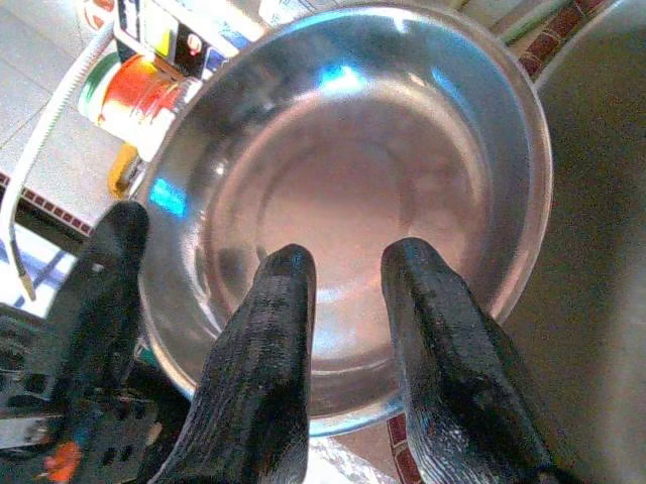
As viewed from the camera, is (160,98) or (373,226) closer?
(373,226)

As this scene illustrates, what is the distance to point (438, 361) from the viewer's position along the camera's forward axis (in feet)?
0.207

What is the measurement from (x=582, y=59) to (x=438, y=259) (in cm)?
25.3

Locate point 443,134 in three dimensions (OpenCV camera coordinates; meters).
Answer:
(0.049, -0.042, 0.162)

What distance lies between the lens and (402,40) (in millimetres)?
159

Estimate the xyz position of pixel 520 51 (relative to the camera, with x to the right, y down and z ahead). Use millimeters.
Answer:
(142, -133, 287)

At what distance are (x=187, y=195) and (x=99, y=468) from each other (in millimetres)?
124

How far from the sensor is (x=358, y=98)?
0.625ft

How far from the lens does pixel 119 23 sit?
38.1 centimetres

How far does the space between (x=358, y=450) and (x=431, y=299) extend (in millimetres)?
130

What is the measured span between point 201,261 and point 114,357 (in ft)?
0.195

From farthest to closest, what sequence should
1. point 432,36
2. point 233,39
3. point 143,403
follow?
point 233,39 → point 143,403 → point 432,36

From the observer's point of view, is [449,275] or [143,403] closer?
[449,275]

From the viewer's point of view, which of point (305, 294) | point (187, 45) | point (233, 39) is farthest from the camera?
point (187, 45)

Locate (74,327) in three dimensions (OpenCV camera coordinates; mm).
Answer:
(-93, 33, 150)

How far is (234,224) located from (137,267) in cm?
5.4

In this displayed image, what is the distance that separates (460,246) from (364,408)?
0.068 metres

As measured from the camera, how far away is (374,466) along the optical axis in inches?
6.36

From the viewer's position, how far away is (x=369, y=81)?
0.605 feet

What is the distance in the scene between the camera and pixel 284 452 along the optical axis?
0.195 ft

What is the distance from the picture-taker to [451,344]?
0.064m

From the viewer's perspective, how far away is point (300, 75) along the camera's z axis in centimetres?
19.8

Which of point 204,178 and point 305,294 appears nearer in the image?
point 305,294
